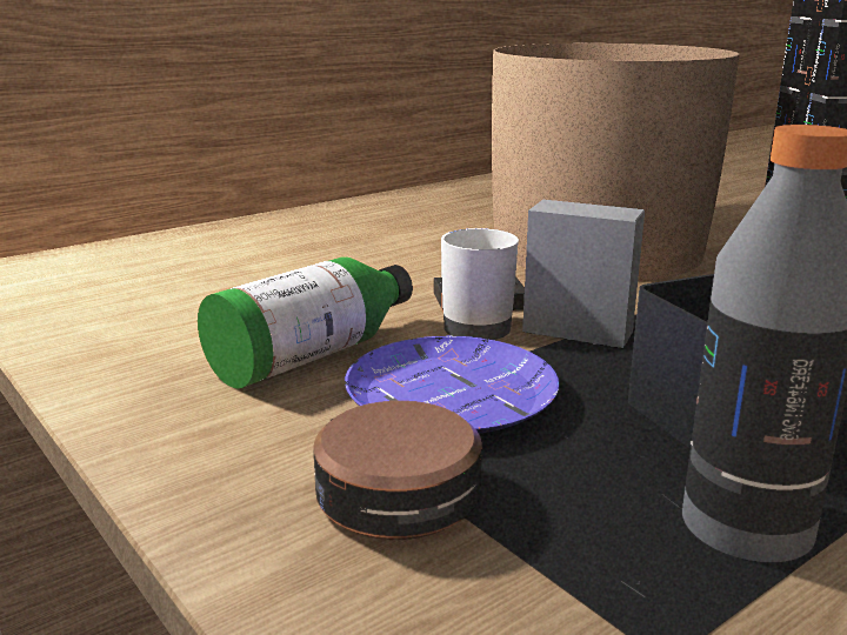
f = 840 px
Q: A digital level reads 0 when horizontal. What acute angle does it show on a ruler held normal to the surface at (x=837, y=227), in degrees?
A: 25 degrees.
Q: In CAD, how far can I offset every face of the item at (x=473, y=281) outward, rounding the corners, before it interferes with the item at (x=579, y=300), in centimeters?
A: 0.7 centimeters.
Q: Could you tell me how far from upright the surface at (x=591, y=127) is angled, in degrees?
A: 1 degree.
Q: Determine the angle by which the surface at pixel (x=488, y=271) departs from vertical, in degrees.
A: 2 degrees.
